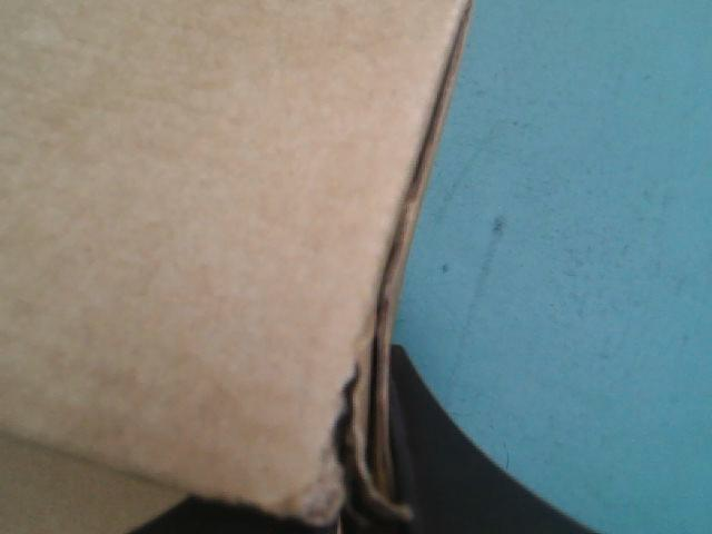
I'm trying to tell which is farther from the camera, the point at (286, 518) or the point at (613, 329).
point at (613, 329)
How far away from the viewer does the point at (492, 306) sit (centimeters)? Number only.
29.1
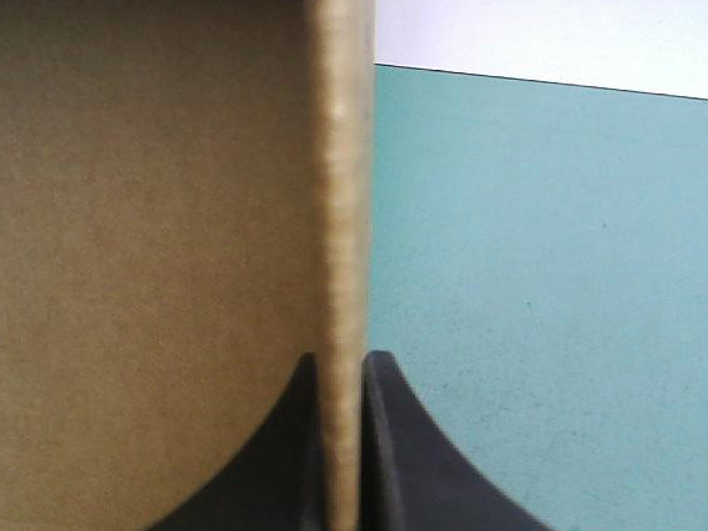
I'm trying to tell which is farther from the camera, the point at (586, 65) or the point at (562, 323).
point at (586, 65)
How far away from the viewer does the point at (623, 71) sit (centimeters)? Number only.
53.6
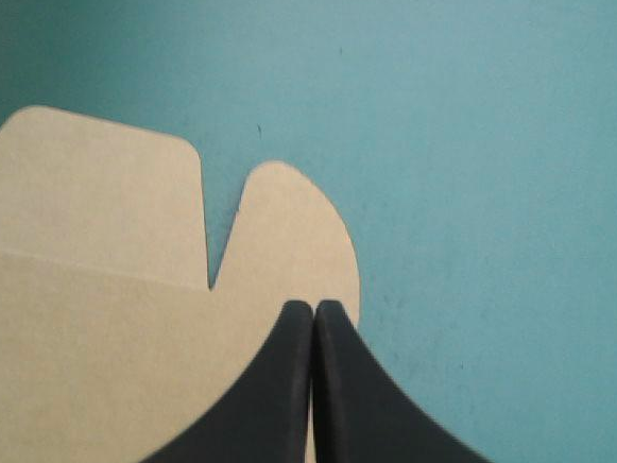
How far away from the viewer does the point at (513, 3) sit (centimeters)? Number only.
41.7
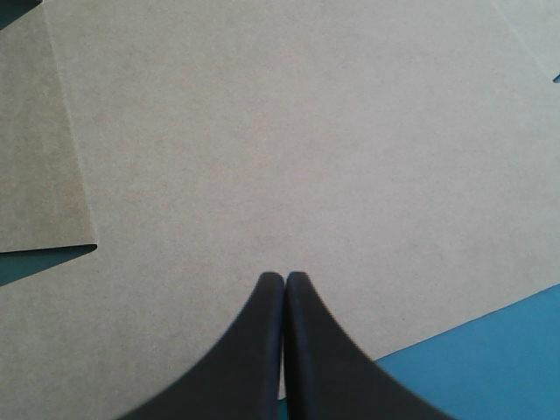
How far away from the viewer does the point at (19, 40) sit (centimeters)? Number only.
27.3
